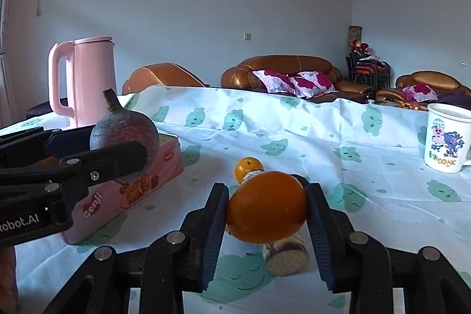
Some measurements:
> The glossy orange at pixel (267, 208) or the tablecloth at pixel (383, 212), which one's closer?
The glossy orange
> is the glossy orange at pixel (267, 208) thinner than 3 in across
Yes
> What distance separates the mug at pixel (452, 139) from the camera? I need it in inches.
11.8 in
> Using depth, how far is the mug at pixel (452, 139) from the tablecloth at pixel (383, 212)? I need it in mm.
185 mm
